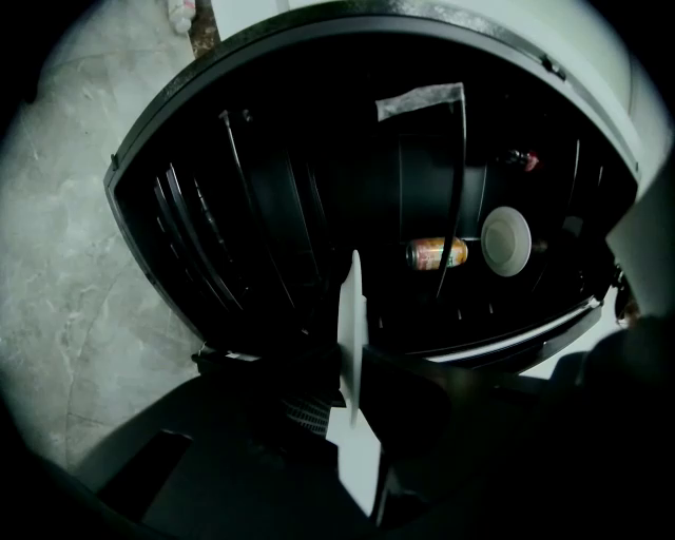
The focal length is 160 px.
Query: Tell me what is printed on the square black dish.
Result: The dish is round and white, with no print visible.
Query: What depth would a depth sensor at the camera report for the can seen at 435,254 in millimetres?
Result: 272
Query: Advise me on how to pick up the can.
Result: Grip it gently around its middle so that it doesn't dent.
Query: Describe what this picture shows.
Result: A wrist or gripper camera looks into a dark, black-lined compartment holding a colourful can and a round white dish, with a pale gripper finger in front and a grey marbled floor to the left.
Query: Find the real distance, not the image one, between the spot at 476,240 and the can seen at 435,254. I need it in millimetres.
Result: 209
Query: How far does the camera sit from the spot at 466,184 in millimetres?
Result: 280
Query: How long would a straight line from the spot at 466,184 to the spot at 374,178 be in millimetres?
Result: 214
